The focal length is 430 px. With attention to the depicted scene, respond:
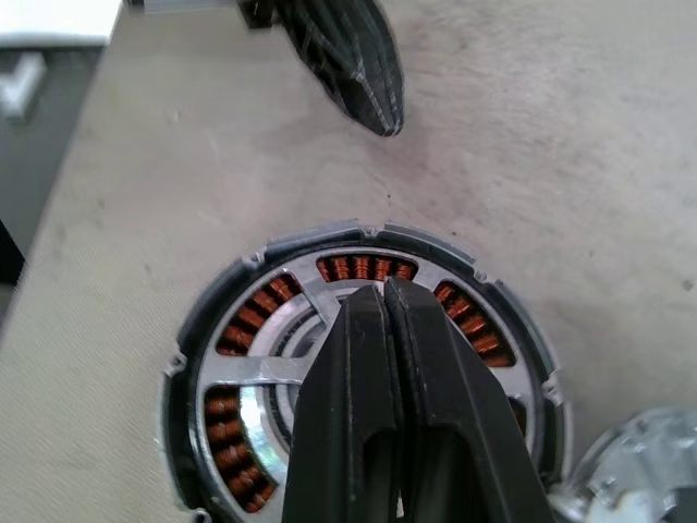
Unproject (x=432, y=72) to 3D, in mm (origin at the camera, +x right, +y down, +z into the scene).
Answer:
(49, -102, 231)

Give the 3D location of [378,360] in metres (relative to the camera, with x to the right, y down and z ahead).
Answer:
(0.005, 0.015, 0.065)

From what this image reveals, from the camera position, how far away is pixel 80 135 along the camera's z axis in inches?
7.74

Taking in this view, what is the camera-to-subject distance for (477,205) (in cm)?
17.8

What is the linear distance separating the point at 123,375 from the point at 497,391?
11.6 cm

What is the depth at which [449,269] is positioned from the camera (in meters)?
0.12

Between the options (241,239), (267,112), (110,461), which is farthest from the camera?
(267,112)

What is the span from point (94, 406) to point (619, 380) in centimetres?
16.2

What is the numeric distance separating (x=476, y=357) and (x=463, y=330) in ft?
0.17

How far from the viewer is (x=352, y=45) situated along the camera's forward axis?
139 millimetres

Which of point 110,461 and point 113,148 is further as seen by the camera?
point 113,148

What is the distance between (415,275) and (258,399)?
55mm

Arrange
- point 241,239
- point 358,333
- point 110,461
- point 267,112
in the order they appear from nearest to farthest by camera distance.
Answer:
point 358,333, point 110,461, point 241,239, point 267,112

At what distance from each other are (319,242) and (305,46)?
0.07 meters

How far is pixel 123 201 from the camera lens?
0.569 feet

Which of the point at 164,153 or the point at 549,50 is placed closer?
the point at 164,153

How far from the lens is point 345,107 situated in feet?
0.47

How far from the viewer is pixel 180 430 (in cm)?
10.7

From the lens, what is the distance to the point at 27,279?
0.503 feet

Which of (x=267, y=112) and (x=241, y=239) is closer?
(x=241, y=239)

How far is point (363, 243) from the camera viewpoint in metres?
0.13

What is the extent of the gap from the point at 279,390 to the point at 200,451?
2.3 cm

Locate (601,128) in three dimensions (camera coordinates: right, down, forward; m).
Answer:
(0.129, -0.066, 0.211)
